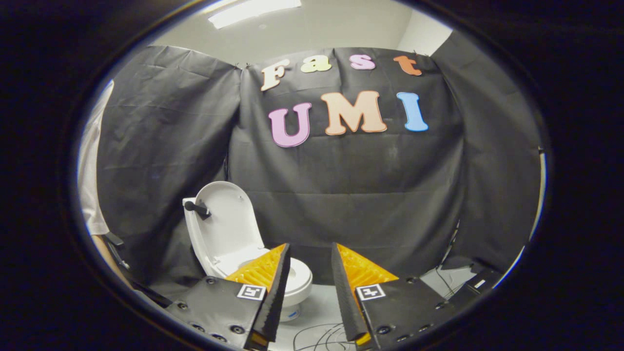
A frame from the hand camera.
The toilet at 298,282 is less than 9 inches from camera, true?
nope
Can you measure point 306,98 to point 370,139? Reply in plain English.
The distance is about 19.0 inches.
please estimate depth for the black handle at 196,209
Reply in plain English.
Around 20.4 inches.
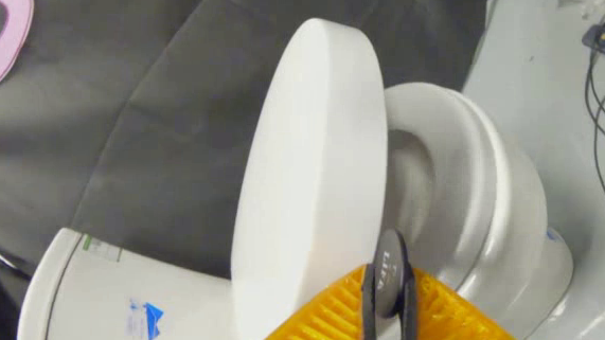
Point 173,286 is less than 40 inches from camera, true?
yep
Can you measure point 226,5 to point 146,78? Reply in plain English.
The distance is about 8.9 inches.
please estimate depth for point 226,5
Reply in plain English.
Around 24.1 inches.
